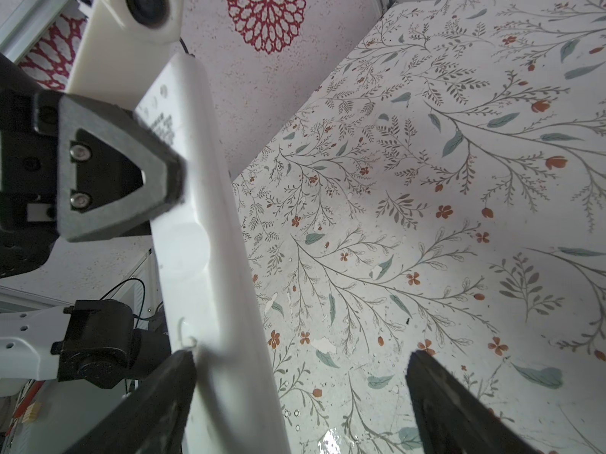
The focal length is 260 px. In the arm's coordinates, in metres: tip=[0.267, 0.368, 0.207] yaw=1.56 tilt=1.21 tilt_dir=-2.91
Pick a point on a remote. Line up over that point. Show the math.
Remote: at (196, 254)
Going straight down, the gripper lands at: (419, 404)
Offset right in the picture ~ -0.021 m
Offset up in the picture ~ 0.033 m
Picture right, in the arm's axes = (cos(yaw), sin(yaw)) = (cos(1.56), sin(1.56)) = (0.011, 1.000)
Picture up, in the arm's axes = (-sin(yaw), cos(yaw)) = (-1.000, 0.011)
Move = offset right * picture right + offset up * picture up = -0.021 * (0.011, 1.000) + 0.033 * (-1.000, 0.011) = (-0.033, -0.021) m
Goal = tip + move = (0.267, 0.368) + (-0.033, -0.021) = (0.234, 0.347) m
Distance to move = sqrt((-0.033)**2 + (-0.021)**2) = 0.039 m
Lined up before moving (within 0.02 m)? 0.039 >= 0.02, so no
